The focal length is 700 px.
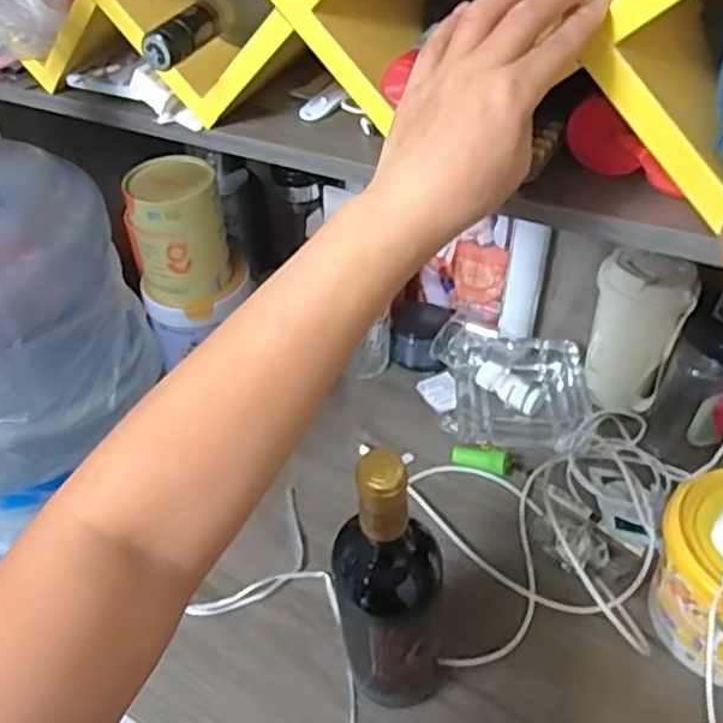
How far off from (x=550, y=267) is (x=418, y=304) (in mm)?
175

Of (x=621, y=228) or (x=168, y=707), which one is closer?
(x=621, y=228)

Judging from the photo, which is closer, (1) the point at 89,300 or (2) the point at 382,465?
(2) the point at 382,465

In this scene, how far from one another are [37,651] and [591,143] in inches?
16.34

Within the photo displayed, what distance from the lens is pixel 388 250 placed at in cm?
33.1

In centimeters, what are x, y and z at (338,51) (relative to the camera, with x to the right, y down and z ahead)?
(-1.6, -20.9, 44.8)

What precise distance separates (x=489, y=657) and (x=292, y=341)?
430mm

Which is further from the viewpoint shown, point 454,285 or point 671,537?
point 454,285

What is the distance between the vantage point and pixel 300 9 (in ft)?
1.418

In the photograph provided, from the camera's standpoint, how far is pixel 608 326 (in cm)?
76.4

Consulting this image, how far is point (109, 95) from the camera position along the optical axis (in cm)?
57.6

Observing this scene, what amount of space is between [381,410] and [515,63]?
1.788 feet

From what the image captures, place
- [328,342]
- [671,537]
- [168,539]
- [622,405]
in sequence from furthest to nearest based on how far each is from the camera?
[622,405] → [671,537] → [328,342] → [168,539]

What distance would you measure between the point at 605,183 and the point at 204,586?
48.7cm

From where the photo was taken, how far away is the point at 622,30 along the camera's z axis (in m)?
0.363

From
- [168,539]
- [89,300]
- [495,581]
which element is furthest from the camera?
[495,581]

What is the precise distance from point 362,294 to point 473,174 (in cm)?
8.0

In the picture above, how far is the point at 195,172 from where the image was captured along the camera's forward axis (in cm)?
71.7

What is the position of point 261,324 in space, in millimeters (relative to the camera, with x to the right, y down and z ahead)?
(-48, -18, 325)

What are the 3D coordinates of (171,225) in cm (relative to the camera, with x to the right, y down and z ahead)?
(-20.0, -14.3, 69.7)

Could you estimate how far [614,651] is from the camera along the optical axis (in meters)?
0.648

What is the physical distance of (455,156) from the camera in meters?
0.336

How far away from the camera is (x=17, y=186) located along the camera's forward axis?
0.490 metres
